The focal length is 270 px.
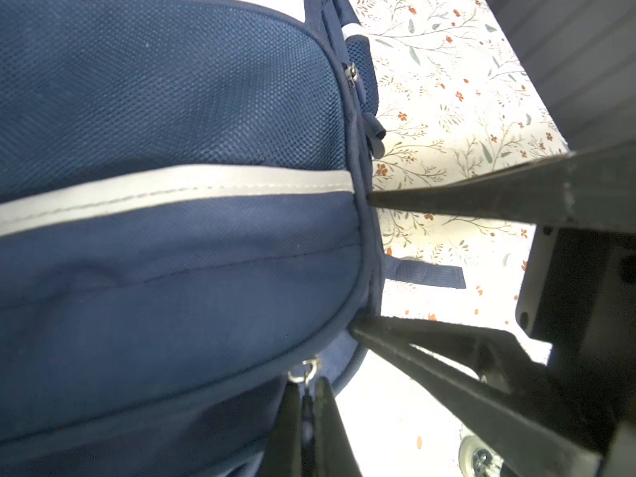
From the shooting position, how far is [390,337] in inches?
4.21

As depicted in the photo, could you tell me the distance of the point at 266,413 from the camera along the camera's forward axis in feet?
0.301

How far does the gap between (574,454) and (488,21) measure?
65.3 cm

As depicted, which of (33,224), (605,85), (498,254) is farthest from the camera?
(605,85)

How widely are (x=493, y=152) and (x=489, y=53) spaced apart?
196 mm

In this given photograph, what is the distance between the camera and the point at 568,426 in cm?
8.0

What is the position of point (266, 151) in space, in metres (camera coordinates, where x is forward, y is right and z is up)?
(0.097, -0.019, 0.029)

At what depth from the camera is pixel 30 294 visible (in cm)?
6.2

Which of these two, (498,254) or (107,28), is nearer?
(107,28)

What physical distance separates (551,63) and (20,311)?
2.489 feet

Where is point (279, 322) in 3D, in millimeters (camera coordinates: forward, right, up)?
(86, -12, -25)

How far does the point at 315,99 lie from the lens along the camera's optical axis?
0.119m

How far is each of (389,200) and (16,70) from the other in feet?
0.403

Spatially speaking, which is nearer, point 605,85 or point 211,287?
point 211,287

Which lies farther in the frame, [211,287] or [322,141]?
[322,141]

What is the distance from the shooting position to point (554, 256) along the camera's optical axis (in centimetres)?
10.6

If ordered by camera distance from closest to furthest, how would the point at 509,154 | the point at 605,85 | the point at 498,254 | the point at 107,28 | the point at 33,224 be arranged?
the point at 33,224 < the point at 107,28 < the point at 498,254 < the point at 509,154 < the point at 605,85

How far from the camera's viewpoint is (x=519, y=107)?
472mm

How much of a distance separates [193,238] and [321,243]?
0.146 feet

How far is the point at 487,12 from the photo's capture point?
20.34 inches

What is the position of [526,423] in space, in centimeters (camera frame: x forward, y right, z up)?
(8.0, 5.9, -4.9)

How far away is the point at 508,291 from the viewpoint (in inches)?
13.75
